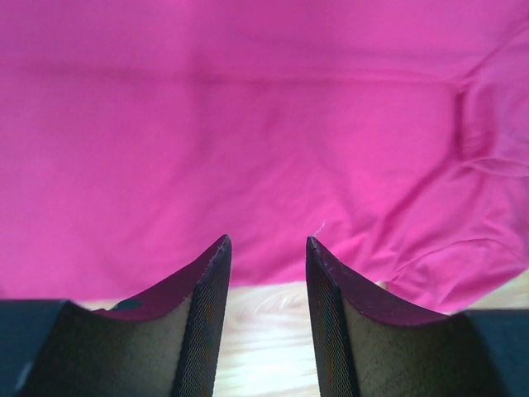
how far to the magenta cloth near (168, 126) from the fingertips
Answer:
around 127 mm
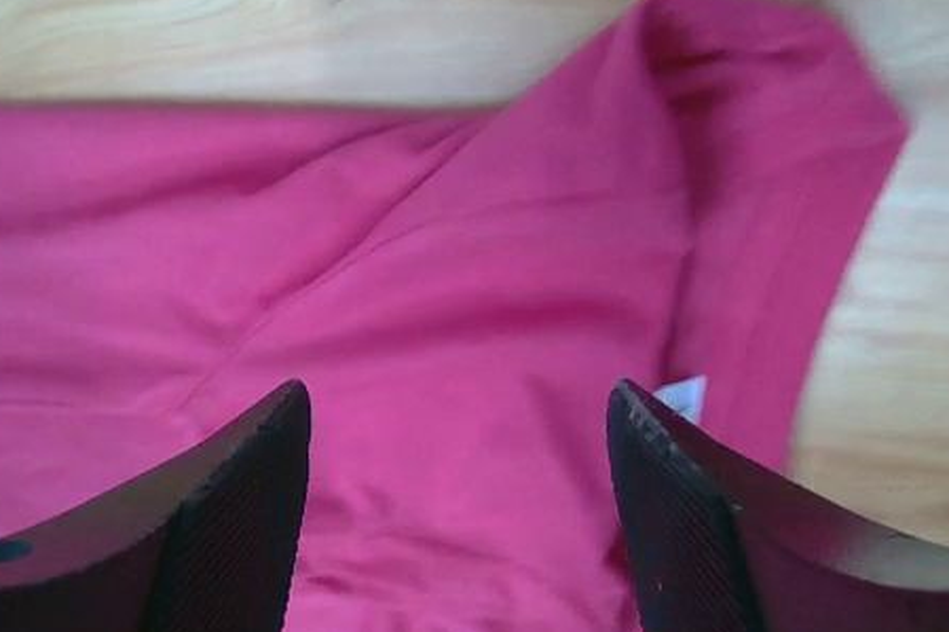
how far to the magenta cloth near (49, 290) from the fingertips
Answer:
around 218 mm
